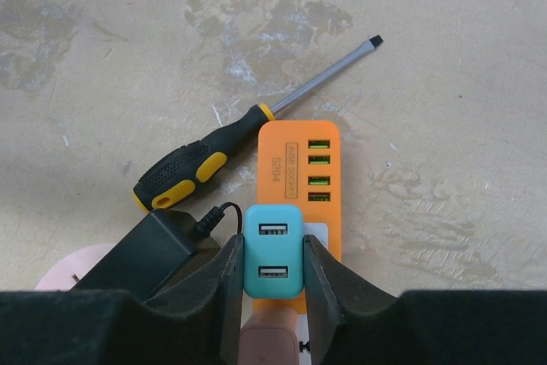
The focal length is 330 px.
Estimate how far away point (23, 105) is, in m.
0.248
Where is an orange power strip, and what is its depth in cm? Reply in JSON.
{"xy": [298, 144], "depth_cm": 19.4}
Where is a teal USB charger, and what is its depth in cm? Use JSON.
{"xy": [273, 230], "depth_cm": 14.1}
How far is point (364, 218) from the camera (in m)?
0.215
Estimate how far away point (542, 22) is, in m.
0.230
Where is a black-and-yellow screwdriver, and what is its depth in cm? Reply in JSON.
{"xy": [184, 170], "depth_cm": 19.9}
